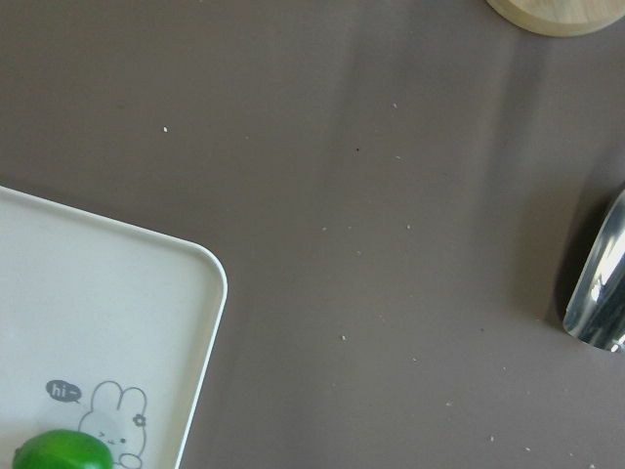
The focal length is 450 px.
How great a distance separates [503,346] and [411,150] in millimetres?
167

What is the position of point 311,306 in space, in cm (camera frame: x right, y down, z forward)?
(-0.2, 5.7, 35.0)

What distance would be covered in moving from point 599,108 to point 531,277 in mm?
140

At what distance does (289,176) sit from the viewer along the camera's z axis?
34.9 centimetres

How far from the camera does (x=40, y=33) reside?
13.78 inches

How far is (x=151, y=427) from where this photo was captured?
13.84 inches

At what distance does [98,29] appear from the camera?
0.350m

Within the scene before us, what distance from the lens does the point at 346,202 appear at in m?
0.349

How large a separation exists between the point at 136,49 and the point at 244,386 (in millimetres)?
275

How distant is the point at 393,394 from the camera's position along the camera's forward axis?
351 mm

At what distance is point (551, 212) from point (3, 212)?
0.424 m

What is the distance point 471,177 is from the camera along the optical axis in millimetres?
348

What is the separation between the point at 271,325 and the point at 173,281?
3.29 inches

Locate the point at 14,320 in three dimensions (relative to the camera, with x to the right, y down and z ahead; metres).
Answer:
(-0.234, 0.069, 0.352)

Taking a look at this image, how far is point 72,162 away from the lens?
351mm

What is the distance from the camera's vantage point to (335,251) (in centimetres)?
35.0

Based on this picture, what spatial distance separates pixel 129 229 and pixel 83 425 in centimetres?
15.8

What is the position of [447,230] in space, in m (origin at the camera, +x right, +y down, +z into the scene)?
(0.103, -0.002, 0.349)
